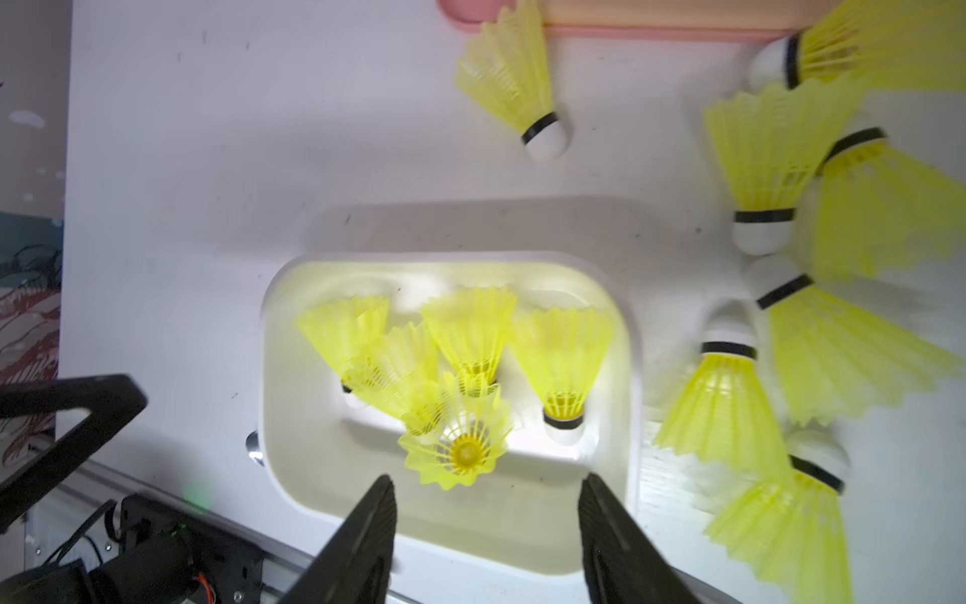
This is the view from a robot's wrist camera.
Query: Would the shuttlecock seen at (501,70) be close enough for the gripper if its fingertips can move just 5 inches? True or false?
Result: False.
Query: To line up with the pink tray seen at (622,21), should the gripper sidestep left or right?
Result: Right.
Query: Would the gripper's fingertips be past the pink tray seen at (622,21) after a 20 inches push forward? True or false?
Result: True.
